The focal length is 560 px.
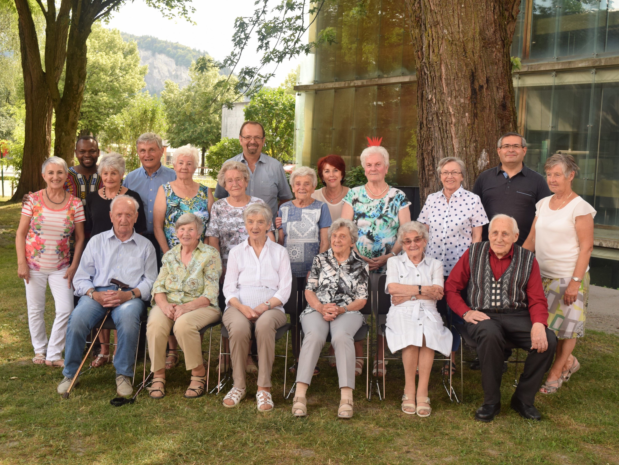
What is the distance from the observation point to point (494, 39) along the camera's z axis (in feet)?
16.6

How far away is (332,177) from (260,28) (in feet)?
16.0

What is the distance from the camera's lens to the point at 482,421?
3828 mm

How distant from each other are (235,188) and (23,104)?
3363 cm

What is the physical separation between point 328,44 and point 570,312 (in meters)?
9.96

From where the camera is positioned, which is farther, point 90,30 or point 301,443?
point 90,30

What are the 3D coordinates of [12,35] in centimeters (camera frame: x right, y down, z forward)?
(-1176, -780, 2207)

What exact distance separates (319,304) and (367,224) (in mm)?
817

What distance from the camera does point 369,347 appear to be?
5258 millimetres

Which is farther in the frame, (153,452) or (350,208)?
(350,208)

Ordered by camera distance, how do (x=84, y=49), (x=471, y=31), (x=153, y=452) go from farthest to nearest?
1. (x=84, y=49)
2. (x=471, y=31)
3. (x=153, y=452)

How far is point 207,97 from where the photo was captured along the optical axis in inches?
339

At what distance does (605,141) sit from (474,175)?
6.34 m

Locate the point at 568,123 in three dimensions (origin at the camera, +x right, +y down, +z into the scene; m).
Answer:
(4.93, -2.08, 10.65)

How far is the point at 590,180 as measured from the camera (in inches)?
408

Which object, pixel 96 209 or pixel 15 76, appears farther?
pixel 15 76

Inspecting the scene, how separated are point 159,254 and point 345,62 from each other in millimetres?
10592

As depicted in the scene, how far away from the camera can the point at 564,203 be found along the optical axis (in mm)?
4201

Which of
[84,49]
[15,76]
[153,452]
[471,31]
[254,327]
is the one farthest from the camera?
[15,76]

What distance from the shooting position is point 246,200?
468 centimetres

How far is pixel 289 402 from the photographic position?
4148mm

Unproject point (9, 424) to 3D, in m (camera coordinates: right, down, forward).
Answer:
(-1.95, 1.25, 3.63)

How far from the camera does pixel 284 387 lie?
422cm
